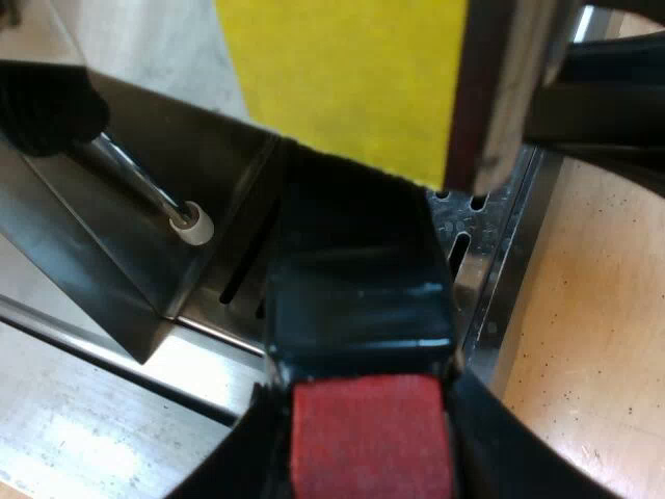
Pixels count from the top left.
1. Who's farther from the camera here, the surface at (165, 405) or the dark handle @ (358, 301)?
surface at (165, 405)
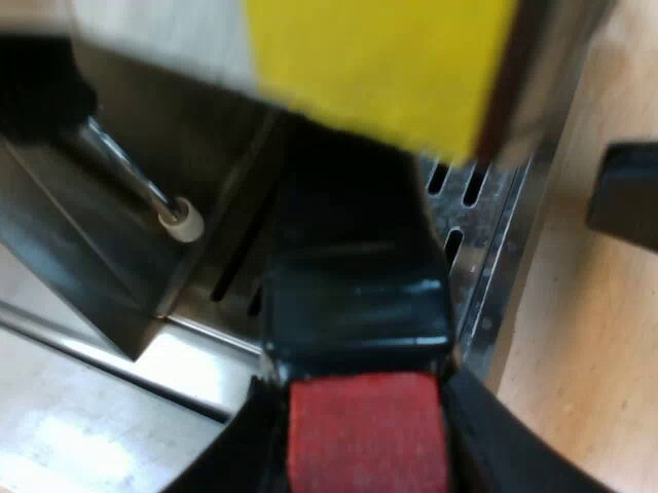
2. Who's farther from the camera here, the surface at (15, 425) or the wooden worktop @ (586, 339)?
wooden worktop @ (586, 339)
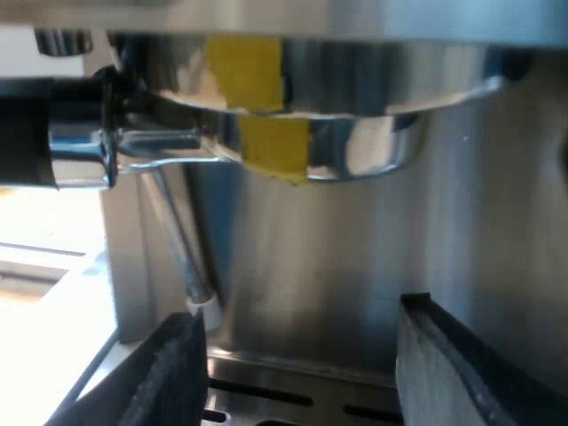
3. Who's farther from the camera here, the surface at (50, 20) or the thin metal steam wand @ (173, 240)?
thin metal steam wand @ (173, 240)
